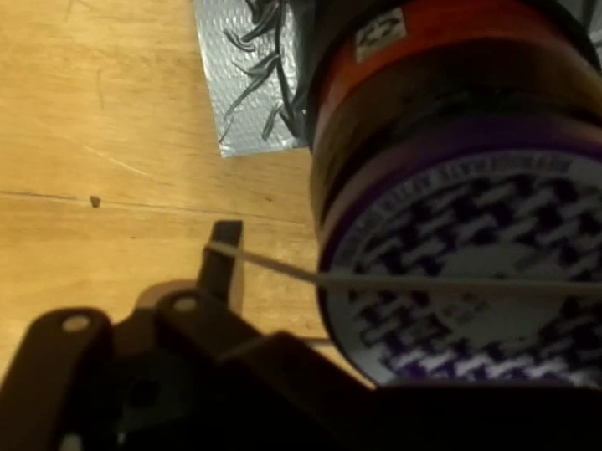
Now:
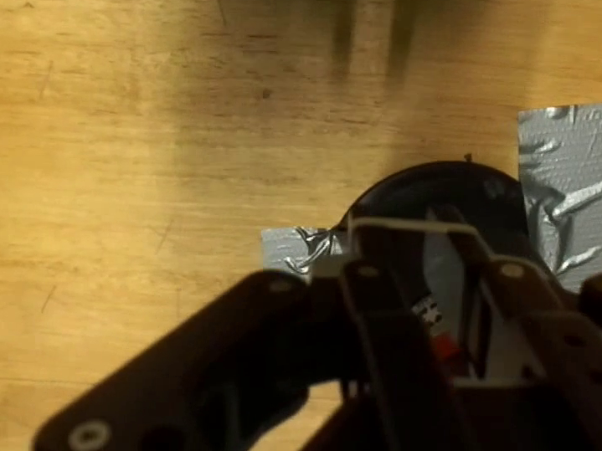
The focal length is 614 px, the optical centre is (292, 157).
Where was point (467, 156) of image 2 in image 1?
out of view
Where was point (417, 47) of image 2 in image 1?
out of view
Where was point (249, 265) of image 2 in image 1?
[180, 38]
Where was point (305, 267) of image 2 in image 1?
[250, 41]
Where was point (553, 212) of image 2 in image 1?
out of view
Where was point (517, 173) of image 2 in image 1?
out of view
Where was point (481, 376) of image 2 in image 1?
on the gripper
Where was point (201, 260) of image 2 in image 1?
[121, 31]
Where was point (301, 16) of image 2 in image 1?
out of view
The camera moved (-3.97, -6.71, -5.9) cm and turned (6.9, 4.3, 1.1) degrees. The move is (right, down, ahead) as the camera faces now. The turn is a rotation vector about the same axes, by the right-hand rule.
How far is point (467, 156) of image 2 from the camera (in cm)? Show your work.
In image 1: out of view, so can't triangulate
Estimated depth ≈ 26.9 cm
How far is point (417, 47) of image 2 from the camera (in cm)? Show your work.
In image 1: out of view, so can't triangulate
Estimated depth ≈ 25.0 cm
